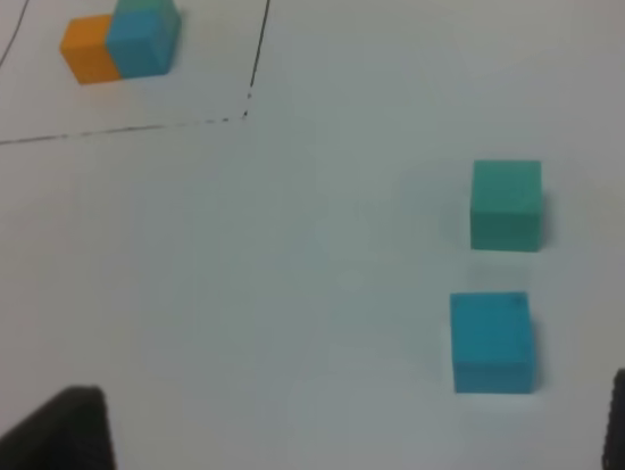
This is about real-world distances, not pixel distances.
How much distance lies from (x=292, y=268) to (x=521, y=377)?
6.21 inches

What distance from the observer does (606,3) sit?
54.7cm

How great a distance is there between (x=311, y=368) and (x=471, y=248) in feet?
0.402

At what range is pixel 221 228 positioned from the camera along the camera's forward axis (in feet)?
1.550

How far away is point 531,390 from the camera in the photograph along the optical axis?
1.178ft

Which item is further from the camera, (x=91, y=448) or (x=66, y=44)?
(x=66, y=44)

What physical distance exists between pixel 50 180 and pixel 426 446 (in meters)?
0.344

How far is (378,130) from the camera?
1.657 ft

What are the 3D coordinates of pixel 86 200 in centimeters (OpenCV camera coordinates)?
(-16.4, -2.5, 51.0)

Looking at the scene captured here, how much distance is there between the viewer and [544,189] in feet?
1.460

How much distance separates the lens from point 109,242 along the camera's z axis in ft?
1.576

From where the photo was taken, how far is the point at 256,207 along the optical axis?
47.9 cm

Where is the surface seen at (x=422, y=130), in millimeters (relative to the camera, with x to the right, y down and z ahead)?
(79, -75, 497)

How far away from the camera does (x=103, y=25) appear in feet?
1.882

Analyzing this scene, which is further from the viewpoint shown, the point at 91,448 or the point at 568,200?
the point at 568,200

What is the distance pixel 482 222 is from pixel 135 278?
8.84 inches

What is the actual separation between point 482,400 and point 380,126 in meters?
0.222

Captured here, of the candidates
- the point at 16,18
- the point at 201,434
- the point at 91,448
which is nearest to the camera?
the point at 91,448

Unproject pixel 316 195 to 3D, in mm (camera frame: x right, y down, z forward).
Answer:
(3, -27, 476)

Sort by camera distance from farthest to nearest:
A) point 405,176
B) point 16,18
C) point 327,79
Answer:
point 16,18 > point 327,79 > point 405,176

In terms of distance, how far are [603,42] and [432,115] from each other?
0.144m

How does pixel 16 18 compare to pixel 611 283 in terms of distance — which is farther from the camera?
pixel 16 18

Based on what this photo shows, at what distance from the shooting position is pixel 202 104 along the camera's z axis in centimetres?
55.7
